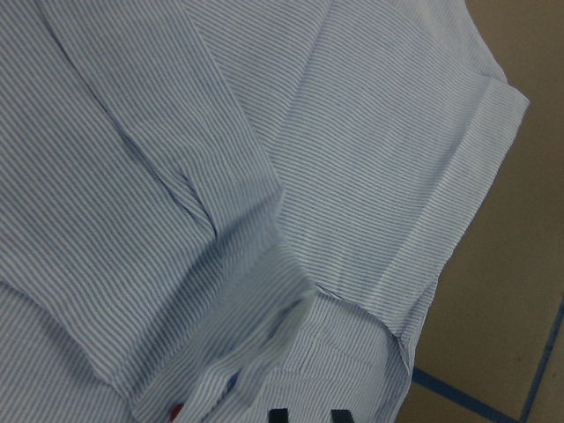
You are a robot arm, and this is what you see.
Is it the spot at (x=245, y=81) or the spot at (x=45, y=319) that's closer to the camera?
A) the spot at (x=245, y=81) B) the spot at (x=45, y=319)

B

depth of the spot at (x=124, y=354)
A) 7.0 cm B) 4.1 cm C) 11.9 cm D) 20.3 cm

D

What's the camera's distance to the spot at (x=232, y=315)?
A) 21.5 cm B) 45.9 cm C) 10.1 cm

A

Next: the spot at (x=520, y=203) or the spot at (x=296, y=13), which is closer to the camera?
A) the spot at (x=296, y=13) B) the spot at (x=520, y=203)

A

Report the depth value at the spot at (x=562, y=341).
A) 25.0 cm B) 16.9 cm C) 55.1 cm D) 37.2 cm

D

Say how far the spot at (x=232, y=315) is from the spot at (x=562, y=341).
A) 52.4 cm B) 32.8 cm

B

